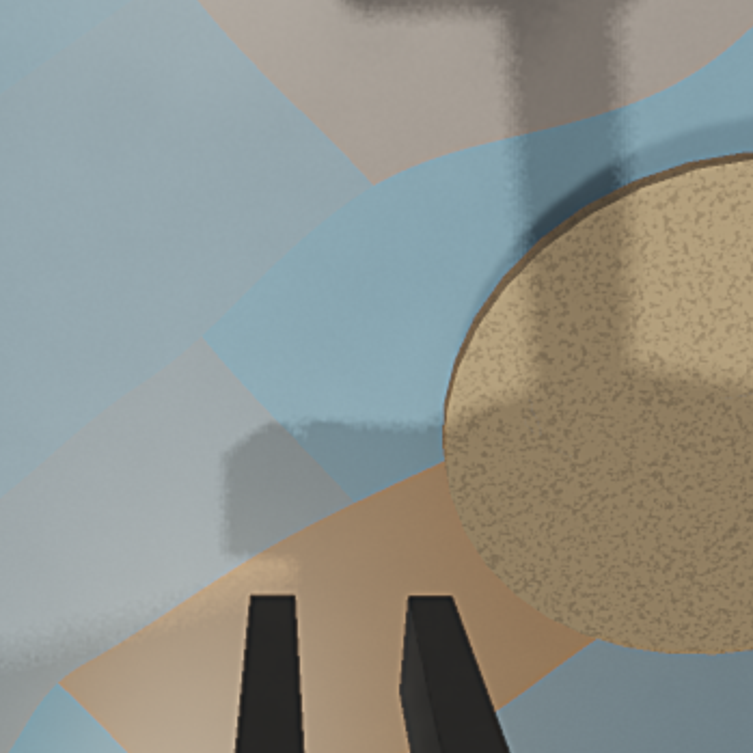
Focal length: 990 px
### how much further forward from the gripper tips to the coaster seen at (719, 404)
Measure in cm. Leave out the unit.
4.6

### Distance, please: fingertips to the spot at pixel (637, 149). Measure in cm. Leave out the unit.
8.7

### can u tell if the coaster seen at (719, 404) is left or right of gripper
right

